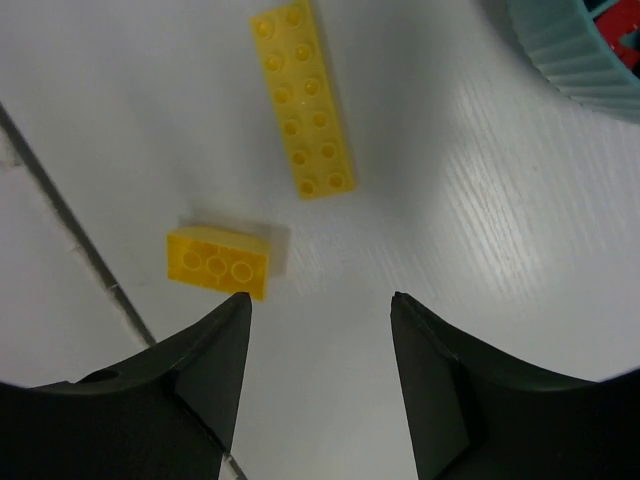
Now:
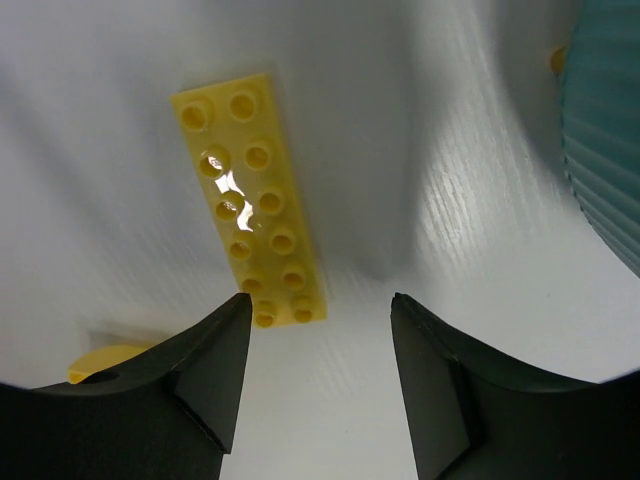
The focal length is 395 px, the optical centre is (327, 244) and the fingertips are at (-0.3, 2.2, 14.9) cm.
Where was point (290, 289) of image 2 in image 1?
[326, 160]
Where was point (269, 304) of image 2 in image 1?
[311, 175]
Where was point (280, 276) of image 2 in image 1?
[319, 150]
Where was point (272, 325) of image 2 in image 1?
[312, 193]
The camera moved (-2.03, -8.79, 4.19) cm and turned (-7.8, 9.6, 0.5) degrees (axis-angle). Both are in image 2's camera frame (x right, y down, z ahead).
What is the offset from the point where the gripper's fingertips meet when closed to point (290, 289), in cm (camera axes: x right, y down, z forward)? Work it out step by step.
Same point in image 1: (326, 160)
Lens distortion: small
Without the rotation = (326, 160) rotated by (7.8, -9.6, -0.5) degrees = (257, 100)
Parallax in y = 100 − 289 = -189 px
Pixels from centre = 100 − 244 = -144 px
Depth = (focal length × move down − pixels from centre × move ahead) ÷ parallax = (395 × (-8.79) − (-144) × 4.19) ÷ (-189) = (-3472.05 − (-603.36)) ÷ (-189) = -2868.69 ÷ (-189) = 15.2 cm
Right of the camera = (x − centre x) × depth ÷ focal length = (290 − 327) × 15.2 ÷ 395 = -1.4 cm
Down from the camera = (y − centre y) × depth ÷ focal length = (289 − 244) × 15.2 ÷ 395 = 1.7 cm
Offset = (right, down, depth) − fingertips = (-1.4, 1.7, 15.2) − (-0.3, 2.2, 14.9) = (-1.1, -0.5, 0.3) cm
Is that point where the fingertips would close? maybe
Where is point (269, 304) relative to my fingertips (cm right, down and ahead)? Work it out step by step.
Same point in image 1: (311, 175)
Lens distortion: small
Without the rotation = (311, 175) rotated by (7.8, -9.6, -0.5) degrees = (241, 116)
Parallax in y = 116 − 304 = -188 px
Pixels from centre = 116 − 244 = -128 px
Depth = (focal length × move down − pixels from centre × move ahead) ÷ parallax = (395 × (-8.79) − (-128) × 4.19) ÷ (-188) = (-3472.05 − (-536.32)) ÷ (-188) = -2935.73 ÷ (-188) = 15.6 cm
Right of the camera = (x − centre x) × depth ÷ focal length = (269 − 327) × 15.6 ÷ 395 = -2.3 cm
Down from the camera = (y − centre y) × depth ÷ focal length = (304 − 244) × 15.6 ÷ 395 = 2.4 cm
Offset = (right, down, depth) − fingertips = (-2.3, 2.4, 15.6) − (-0.3, 2.2, 14.9) = (-2.0, 0.2, 0.7) cm
Is that point where the fingertips would close? maybe
